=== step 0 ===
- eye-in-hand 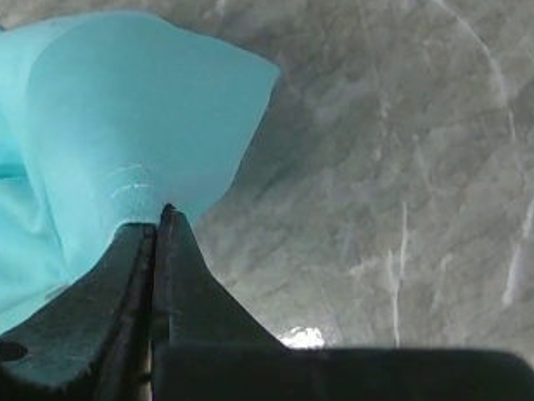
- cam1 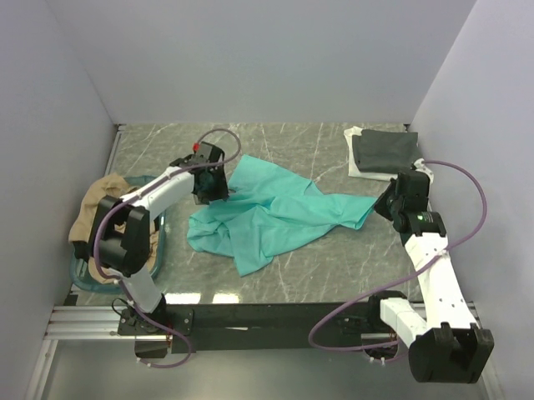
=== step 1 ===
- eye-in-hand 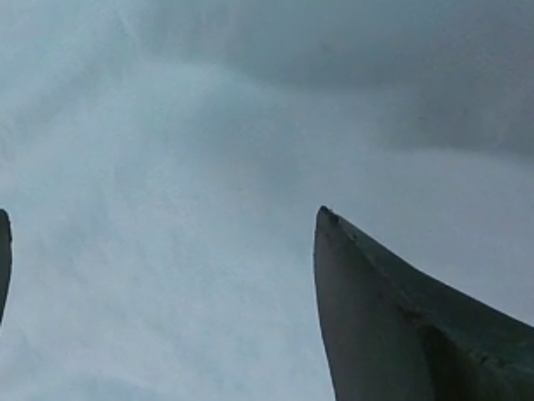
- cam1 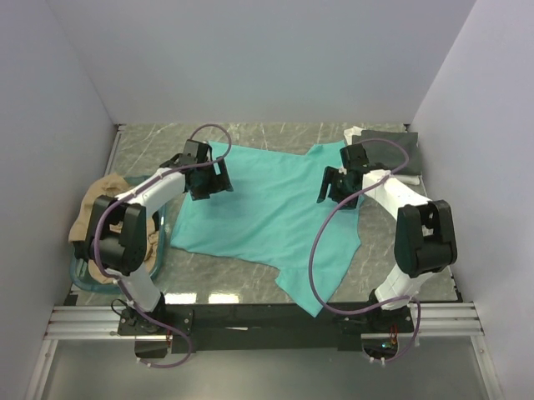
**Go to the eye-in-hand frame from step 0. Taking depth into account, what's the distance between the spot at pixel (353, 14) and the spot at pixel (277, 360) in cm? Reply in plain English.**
The 3D distance between the spot at pixel (353, 14) and the spot at pixel (277, 360) comes to 27.3 cm.

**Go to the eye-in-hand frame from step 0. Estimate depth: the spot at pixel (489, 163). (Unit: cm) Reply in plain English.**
The spot at pixel (489, 163) has a depth from the camera of 28.9 cm.

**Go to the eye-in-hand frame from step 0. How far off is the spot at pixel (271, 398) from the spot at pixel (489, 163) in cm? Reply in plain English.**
The spot at pixel (489, 163) and the spot at pixel (271, 398) sit about 27.2 cm from each other.

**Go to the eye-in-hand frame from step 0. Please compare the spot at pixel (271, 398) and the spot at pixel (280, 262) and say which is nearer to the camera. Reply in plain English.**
In the depth comparison of the spot at pixel (271, 398) and the spot at pixel (280, 262), the closer one is the spot at pixel (271, 398).

